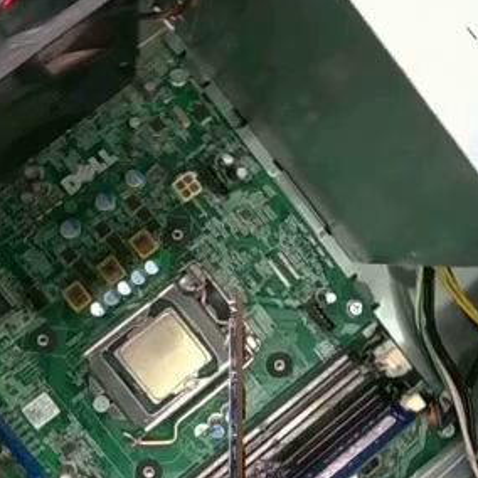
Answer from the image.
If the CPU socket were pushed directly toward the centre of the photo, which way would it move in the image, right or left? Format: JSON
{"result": "right"}
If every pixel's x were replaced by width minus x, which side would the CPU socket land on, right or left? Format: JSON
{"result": "right"}
